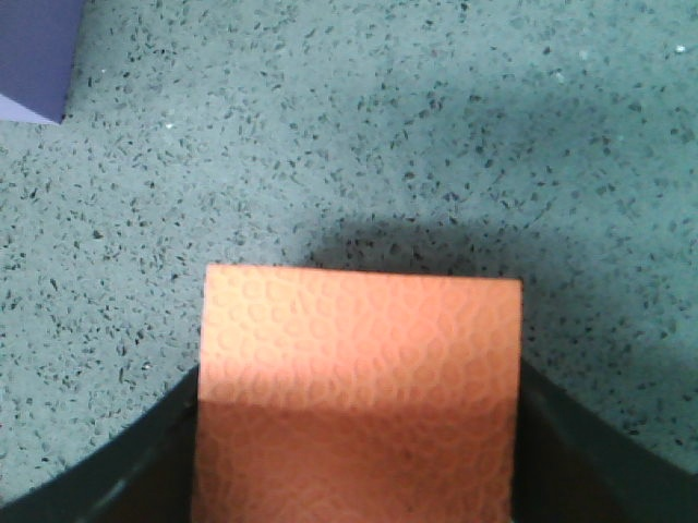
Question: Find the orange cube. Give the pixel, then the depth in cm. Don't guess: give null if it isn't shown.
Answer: 359,398, 9.0 cm

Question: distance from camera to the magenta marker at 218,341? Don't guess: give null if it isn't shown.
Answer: null

